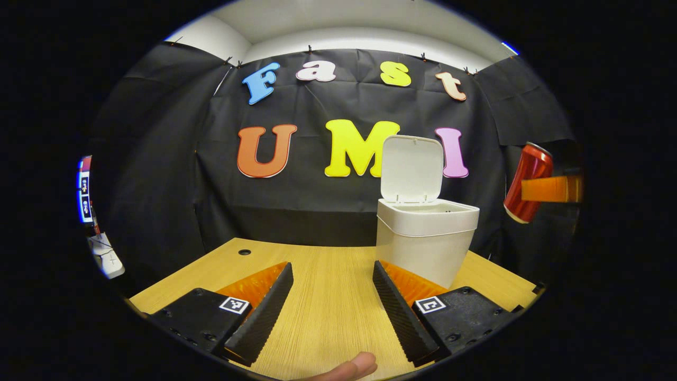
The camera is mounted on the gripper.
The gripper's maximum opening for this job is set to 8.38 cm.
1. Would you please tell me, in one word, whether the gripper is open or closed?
Open
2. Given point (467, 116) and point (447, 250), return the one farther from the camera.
The farther one is point (467, 116).
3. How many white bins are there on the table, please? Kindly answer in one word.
One
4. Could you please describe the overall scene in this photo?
A fisheye view shows a light wood-coloured tabletop with a white lidded bin standing on it, and a hand-held or wrist-mounted gripper in the foreground. Behind the table hangs a black cloth decorated with large colourful letters. A red can-like object appears near the right edge, and part of a person's finger or thumb shows at the bottom.
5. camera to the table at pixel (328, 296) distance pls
Roughly 35.9 centimeters.
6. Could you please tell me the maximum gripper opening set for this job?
The maximum gripper opening is set to 8.38 cm.
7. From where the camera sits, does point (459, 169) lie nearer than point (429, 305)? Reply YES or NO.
NO.
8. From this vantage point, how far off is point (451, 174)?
Its depth is about 66.0 centimeters.
